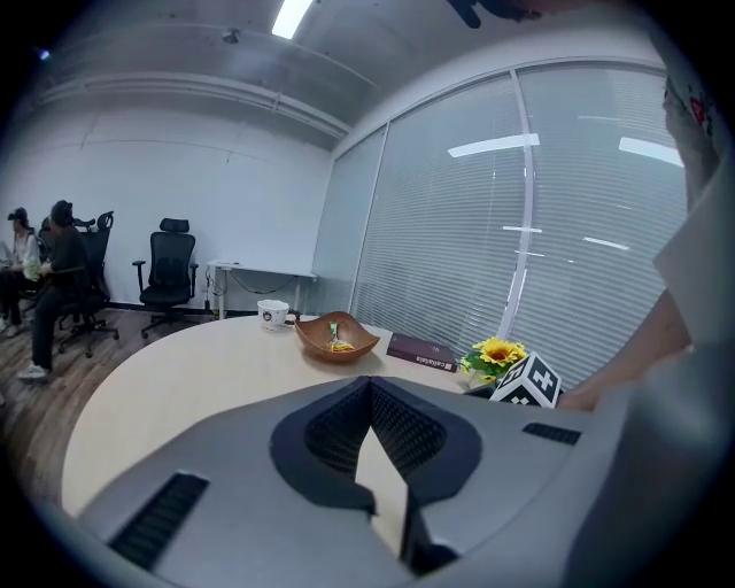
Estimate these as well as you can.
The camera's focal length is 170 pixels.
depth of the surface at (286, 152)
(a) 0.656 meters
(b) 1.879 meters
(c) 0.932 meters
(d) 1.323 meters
b
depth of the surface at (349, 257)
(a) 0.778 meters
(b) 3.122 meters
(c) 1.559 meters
c
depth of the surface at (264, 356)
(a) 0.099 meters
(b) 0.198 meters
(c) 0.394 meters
c
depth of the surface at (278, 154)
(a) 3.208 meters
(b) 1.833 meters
b
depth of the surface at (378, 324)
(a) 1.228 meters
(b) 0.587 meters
a
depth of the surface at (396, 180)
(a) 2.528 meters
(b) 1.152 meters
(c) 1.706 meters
b
